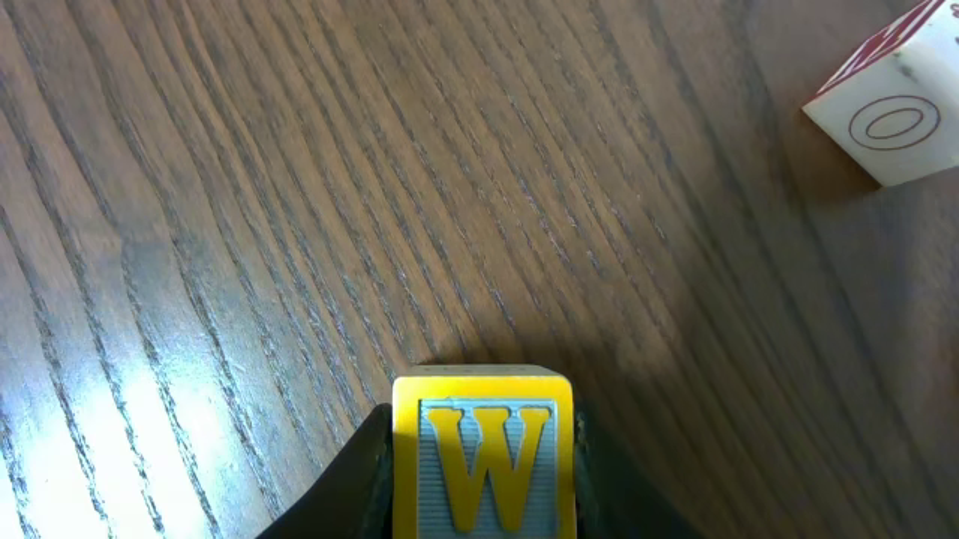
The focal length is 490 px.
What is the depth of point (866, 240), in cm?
12.5
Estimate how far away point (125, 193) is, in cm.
11.1
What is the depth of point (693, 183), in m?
0.123
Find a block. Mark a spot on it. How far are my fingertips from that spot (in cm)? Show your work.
Where the fingertips would meet: pixel (473, 446), depth ~ 9.5 cm
Block: pixel (484, 485), depth ~ 8.0 cm
Forward = object depth - fingertip depth = 8.0 - 9.5 = -1.5 cm
Right of the fingertips ~ 0.2 cm
Down from the fingertips ~ 0.1 cm
Total distance = sqrt(forward**2 + right**2 + down**2) = sqrt((-1.5)**2 + 0.2**2 + 0.1**2) = 1.5 cm
